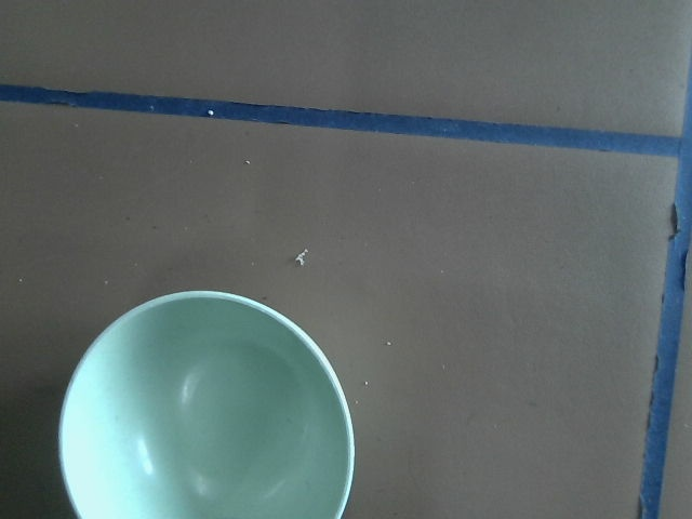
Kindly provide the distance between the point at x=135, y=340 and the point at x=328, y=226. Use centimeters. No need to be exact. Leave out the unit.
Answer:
11
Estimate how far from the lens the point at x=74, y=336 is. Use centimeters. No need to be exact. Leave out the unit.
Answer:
29
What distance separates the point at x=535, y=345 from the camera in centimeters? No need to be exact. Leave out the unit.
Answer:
26
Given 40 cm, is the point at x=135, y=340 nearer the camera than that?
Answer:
Yep.
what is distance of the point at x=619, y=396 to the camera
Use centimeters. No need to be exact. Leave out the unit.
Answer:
25
